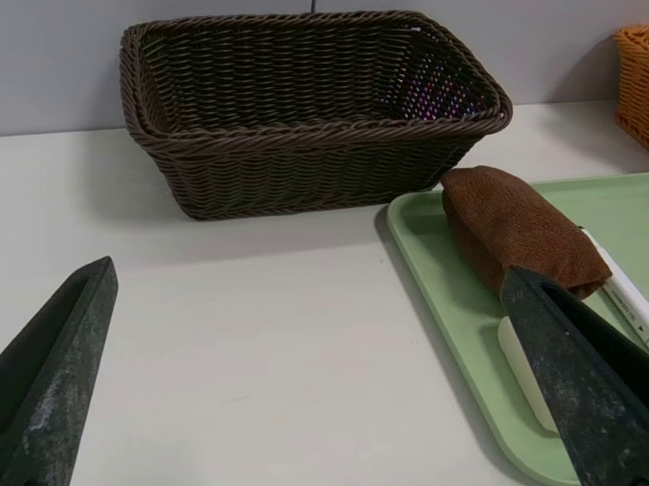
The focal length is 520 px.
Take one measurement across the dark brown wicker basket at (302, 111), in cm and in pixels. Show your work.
Real size ≈ 29.5 cm
Edges: (127, 124), (505, 94)
Apparent size = √((505 − 127)² + (124 − 94)²) = 379 px
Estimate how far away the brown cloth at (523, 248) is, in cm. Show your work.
Real size ≈ 13.4 cm
Edges: (442, 178), (580, 297)
Apparent size = √((580 − 442)² + (297 − 178)²) = 182 px
Depth = focal length × real size / apparent size = 520 × 13.4 / 182 = 38.3 cm
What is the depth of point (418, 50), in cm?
50.6
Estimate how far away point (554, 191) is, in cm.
48.8
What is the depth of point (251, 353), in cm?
35.6
